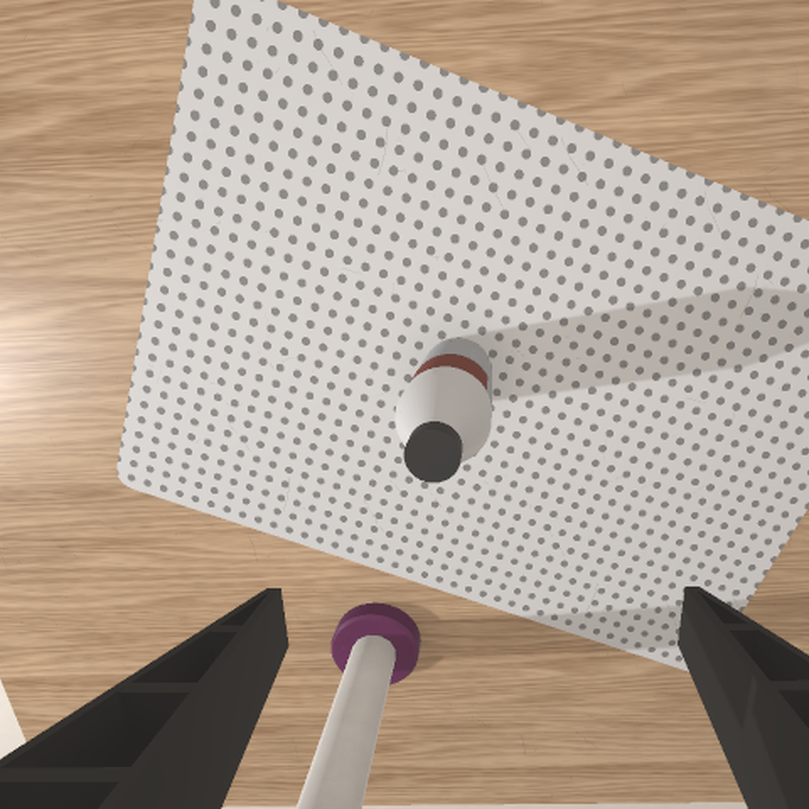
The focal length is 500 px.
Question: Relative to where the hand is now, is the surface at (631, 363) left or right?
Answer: right

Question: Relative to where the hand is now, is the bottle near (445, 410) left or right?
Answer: left

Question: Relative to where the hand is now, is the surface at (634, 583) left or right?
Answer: right

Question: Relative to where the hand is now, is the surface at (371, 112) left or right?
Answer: left

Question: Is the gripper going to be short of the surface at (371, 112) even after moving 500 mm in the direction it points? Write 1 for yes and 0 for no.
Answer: 0

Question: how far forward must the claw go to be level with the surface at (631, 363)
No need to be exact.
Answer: 13 in

